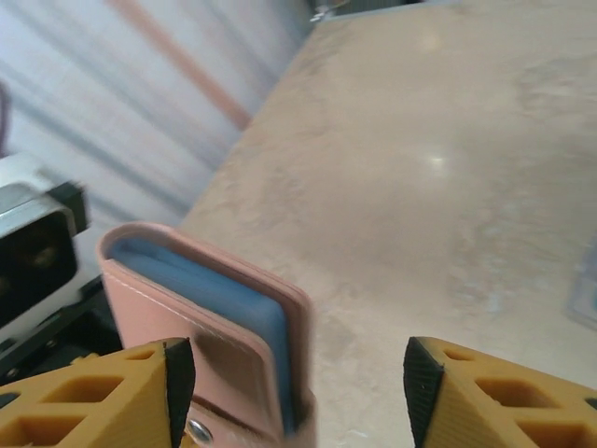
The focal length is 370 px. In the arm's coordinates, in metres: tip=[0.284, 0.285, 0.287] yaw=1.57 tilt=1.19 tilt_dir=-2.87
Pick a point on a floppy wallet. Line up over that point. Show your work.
Floppy wallet: pixel (173, 285)
Where the gripper would land: (299, 354)
Offset right in the picture ≈ -0.027 m
Offset up in the picture ≈ 0.018 m
Picture right, in the arm's axes = (cos(yaw), sin(yaw)) = (cos(1.57), sin(1.57)) = (0.001, 1.000)
Picture up, in the arm's axes = (-sin(yaw), cos(yaw)) = (-1.000, 0.001)
Move = offset right · picture right + offset up · picture up = -0.027 · (0.001, 1.000) + 0.018 · (-1.000, 0.001) = (-0.018, -0.027) m
New position = tip + move = (0.284, 0.285) + (-0.018, -0.027) = (0.266, 0.258) m
Distance to move = √((-0.018)² + (-0.027)²) = 0.032 m
Lined up before the move (within 0.02 m)? 0.032 ≥ 0.02, so no
